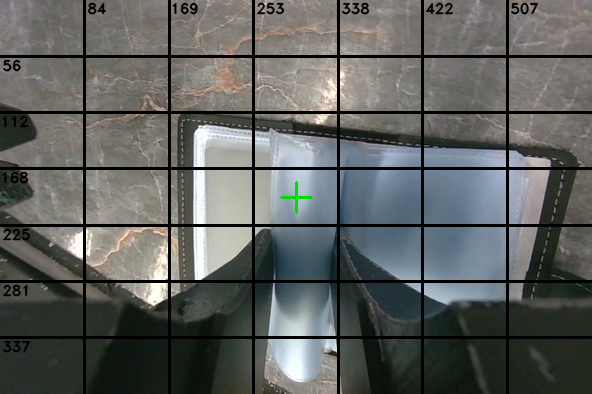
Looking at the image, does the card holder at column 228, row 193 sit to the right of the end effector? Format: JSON {"answer": false}
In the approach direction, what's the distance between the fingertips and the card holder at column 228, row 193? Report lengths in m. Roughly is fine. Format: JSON {"answer_m": 0.03}
